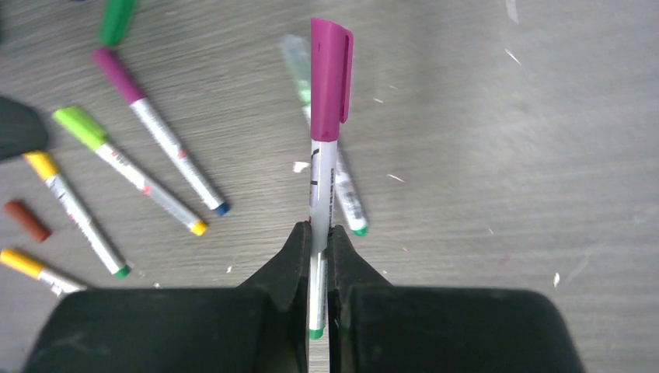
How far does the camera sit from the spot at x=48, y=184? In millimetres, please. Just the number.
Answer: 284
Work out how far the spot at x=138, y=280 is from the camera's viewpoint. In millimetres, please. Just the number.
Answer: 293
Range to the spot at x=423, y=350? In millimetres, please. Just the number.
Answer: 30
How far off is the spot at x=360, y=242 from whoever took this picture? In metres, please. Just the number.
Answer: 0.240
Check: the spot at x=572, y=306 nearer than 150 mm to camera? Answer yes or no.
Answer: no
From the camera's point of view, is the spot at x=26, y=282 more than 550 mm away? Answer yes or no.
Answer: no
